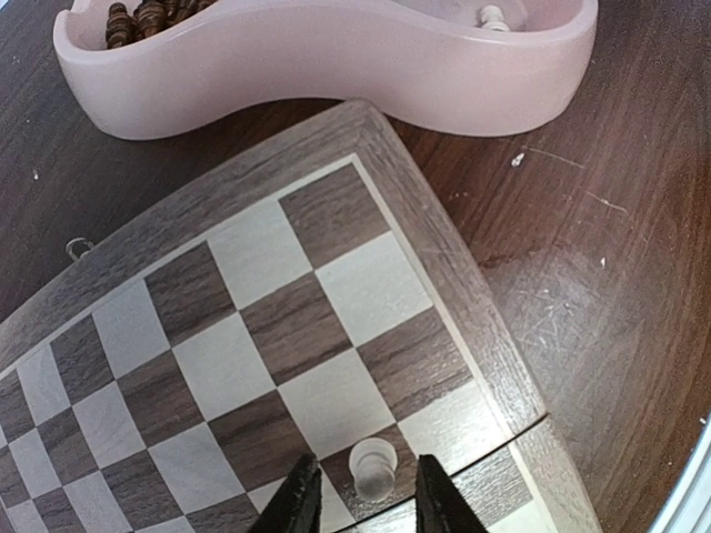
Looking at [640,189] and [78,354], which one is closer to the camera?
[78,354]

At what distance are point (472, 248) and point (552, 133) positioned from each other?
0.258 feet

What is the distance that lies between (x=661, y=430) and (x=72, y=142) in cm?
36.5

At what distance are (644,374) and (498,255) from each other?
10.1cm

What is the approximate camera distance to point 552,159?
0.163 meters

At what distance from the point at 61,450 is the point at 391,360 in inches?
6.00

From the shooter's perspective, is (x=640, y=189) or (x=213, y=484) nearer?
(x=213, y=484)

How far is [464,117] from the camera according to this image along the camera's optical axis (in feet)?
0.495

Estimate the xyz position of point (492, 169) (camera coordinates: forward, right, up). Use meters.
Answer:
(0.161, 0.059, 0.050)

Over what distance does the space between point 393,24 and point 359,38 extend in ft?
0.052

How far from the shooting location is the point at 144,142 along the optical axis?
0.535ft

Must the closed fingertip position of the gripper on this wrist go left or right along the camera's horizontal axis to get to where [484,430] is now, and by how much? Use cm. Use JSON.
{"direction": "right", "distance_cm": 4.1}

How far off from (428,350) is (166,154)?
6.01 inches

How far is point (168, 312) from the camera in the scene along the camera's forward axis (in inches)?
4.96

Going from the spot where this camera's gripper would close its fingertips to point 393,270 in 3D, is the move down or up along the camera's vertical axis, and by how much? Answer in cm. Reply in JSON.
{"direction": "up", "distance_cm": 5.6}

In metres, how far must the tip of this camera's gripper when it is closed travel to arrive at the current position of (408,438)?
0.030

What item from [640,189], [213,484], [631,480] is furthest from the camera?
[640,189]

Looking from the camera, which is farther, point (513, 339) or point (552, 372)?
point (552, 372)

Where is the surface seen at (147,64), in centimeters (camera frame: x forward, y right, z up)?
(12.1, -9.1, 8.9)

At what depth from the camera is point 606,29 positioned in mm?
179

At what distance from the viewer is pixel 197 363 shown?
12.3 cm

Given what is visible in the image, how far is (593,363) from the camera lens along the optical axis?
0.148 meters

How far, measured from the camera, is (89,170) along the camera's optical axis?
0.161m

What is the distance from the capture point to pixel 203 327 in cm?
12.5

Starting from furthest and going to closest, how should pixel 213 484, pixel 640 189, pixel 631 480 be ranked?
pixel 640 189
pixel 631 480
pixel 213 484

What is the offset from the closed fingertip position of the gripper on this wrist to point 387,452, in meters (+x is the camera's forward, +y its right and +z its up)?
(0.023, 0.006, -0.006)

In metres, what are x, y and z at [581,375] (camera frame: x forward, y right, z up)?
(0.147, 0.099, -0.045)
